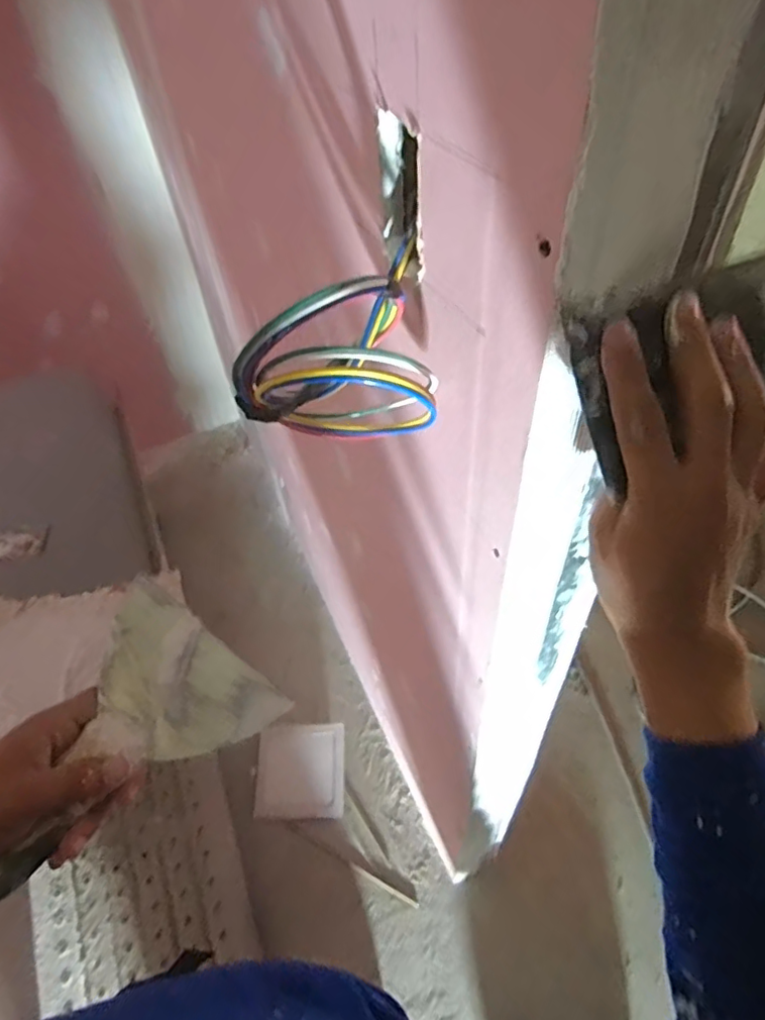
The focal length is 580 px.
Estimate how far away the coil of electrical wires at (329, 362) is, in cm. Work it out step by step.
Edges: (232, 378), (436, 379)
Real span ≈ 13.0 cm
Span in the image = √((436 − 232)² + (379 − 378)²) = 204 px
Distance = focal length × real span / span in the image = 580 × 13.0 / 204 = 37.0 cm
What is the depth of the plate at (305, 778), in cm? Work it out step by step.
Edges: (299, 724), (299, 820)
Real span ≈ 24.6 cm
Span in the image = 820 − 724 = 96 px
Distance = focal length × real span / span in the image = 580 × 24.6 / 96 = 148.6 cm
